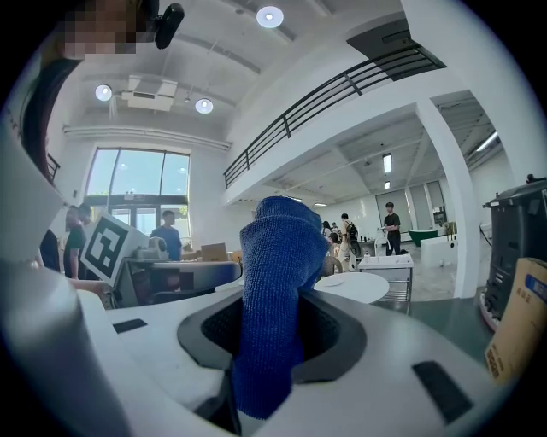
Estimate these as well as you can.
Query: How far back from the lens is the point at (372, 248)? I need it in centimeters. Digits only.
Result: 334.9
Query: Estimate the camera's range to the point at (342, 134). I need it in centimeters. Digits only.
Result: 152.8
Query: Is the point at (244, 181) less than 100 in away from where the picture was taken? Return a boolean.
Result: False
